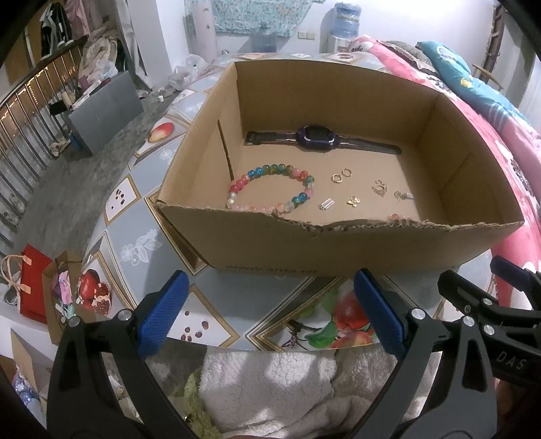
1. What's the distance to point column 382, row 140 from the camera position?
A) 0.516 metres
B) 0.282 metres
B
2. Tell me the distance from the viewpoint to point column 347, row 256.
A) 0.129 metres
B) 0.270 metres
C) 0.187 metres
A
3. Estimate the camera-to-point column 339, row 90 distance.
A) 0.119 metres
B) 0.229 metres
B
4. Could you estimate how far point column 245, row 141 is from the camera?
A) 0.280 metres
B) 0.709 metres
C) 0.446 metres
A
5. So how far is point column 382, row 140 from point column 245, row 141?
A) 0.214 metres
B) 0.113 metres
A
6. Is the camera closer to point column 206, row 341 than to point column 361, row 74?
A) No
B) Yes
B
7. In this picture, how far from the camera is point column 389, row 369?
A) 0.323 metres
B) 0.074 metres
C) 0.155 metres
C
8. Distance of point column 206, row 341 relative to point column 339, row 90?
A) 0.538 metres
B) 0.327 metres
B
